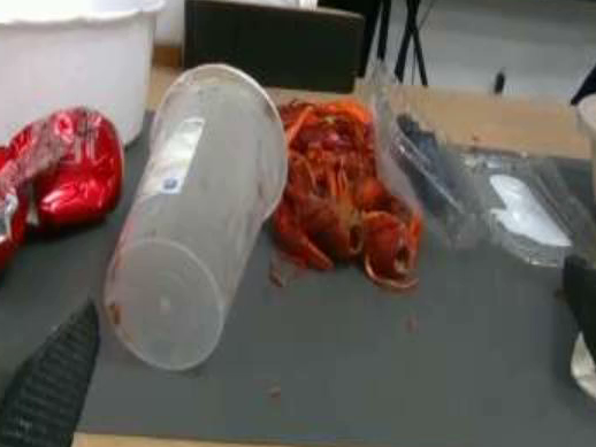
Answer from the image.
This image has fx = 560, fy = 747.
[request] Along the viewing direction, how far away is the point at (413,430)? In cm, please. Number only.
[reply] 26
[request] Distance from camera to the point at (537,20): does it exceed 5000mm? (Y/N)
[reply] N.
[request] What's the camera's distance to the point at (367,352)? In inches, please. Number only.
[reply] 12
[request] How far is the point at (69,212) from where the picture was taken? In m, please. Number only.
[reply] 0.35
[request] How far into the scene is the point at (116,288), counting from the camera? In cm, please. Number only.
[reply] 26
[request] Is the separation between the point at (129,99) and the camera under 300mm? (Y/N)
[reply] N.
